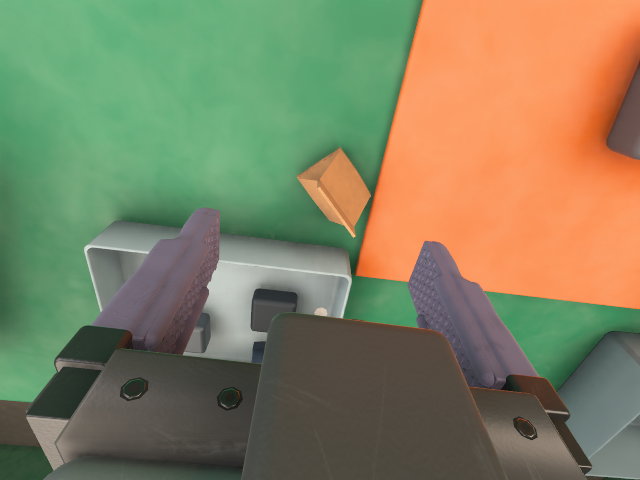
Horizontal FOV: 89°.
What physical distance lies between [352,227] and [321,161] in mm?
61

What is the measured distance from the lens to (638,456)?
0.425 metres

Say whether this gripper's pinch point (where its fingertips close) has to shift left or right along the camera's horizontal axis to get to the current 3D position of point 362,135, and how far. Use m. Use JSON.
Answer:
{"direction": "right", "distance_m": 0.034}

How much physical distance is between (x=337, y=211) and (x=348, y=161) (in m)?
0.054

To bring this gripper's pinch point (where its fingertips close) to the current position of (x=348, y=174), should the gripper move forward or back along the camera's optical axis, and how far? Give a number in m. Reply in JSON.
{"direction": "forward", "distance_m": 0.104}

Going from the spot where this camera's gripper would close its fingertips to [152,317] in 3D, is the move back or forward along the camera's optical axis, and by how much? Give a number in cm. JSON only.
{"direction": "back", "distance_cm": 6.9}

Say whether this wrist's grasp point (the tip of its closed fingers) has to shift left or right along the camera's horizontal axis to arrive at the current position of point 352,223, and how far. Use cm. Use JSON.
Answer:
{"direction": "right", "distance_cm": 2.5}

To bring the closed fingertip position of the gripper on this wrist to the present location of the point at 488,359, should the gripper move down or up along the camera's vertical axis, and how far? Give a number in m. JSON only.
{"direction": "down", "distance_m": 0.031}

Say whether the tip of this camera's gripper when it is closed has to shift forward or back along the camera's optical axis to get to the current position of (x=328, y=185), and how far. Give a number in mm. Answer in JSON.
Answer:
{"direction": "forward", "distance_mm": 84}

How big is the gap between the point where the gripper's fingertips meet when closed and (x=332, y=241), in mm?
154

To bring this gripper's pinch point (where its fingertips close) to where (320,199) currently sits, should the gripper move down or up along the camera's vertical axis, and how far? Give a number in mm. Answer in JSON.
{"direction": "up", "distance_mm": 38}

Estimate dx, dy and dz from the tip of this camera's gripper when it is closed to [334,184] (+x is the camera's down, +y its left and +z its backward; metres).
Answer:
(-0.047, -0.011, -0.089)

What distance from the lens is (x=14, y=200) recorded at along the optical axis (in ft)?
0.951

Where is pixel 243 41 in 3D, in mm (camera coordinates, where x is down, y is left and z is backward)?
(-137, 53, -227)

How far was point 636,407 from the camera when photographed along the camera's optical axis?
332mm

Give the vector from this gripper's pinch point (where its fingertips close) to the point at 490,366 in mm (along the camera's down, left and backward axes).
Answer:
(32, -49, 63)

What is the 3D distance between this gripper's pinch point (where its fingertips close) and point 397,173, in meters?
0.142

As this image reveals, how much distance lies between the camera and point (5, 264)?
32.6 centimetres

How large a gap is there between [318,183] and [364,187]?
59 millimetres

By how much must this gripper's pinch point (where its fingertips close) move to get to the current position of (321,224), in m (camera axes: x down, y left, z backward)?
(-0.019, -0.001, -0.144)
